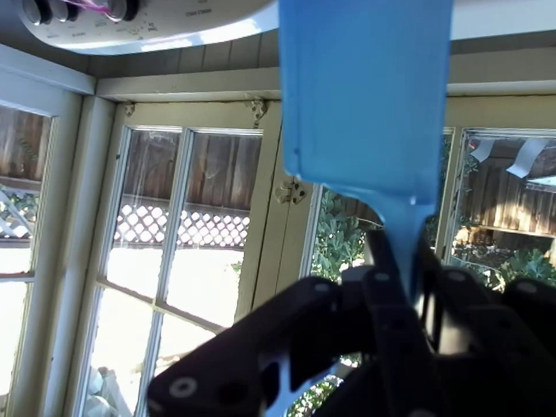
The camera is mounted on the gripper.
Check which of the point at x=88, y=199 and the scoop located at x=367, y=98 is farther from the camera. -> the point at x=88, y=199
distance camera the point at x=441, y=231 -> 63.4 cm
How much further away from here is the point at x=72, y=258 than the point at x=91, y=23? -> 45.8 cm
what is distance between the scoop located at x=367, y=98 and the point at x=88, y=199 -> 121.2 cm
